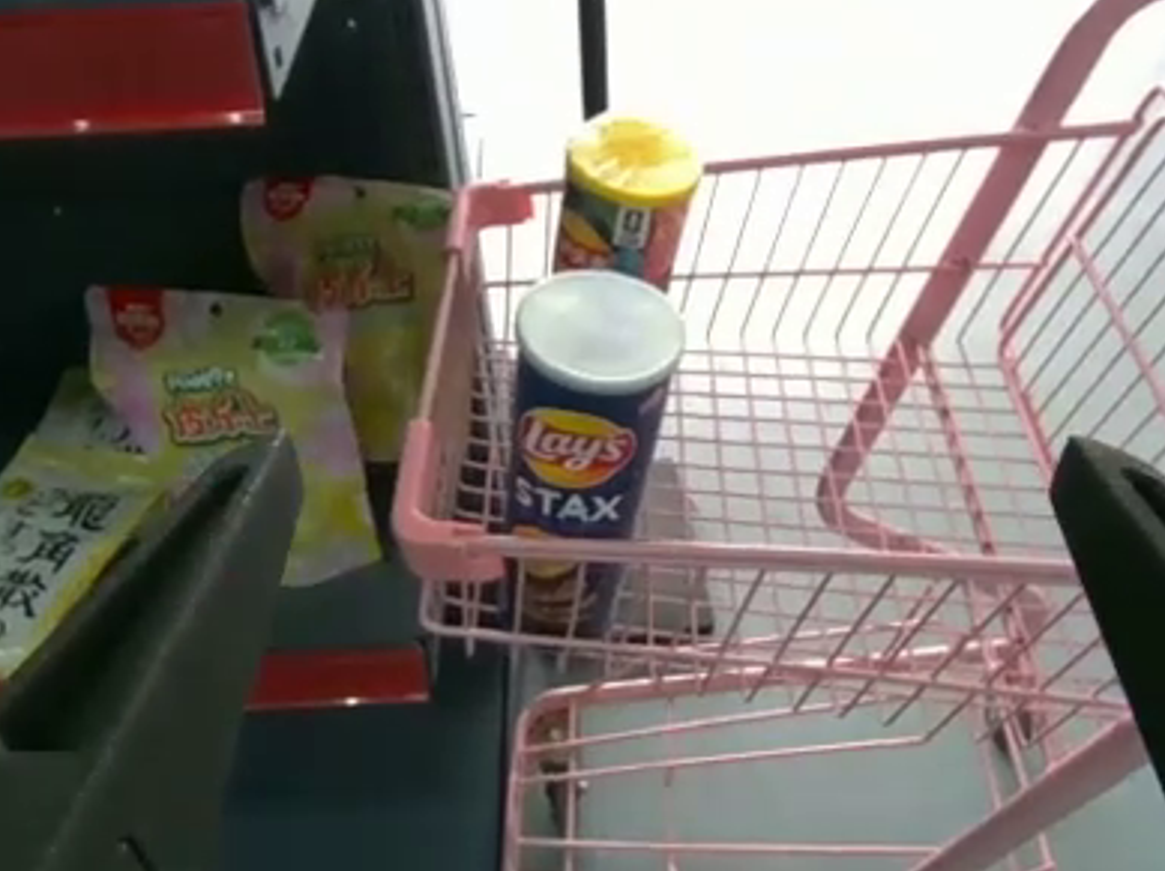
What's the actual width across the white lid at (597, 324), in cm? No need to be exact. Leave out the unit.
7
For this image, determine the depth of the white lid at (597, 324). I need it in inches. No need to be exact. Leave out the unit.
16
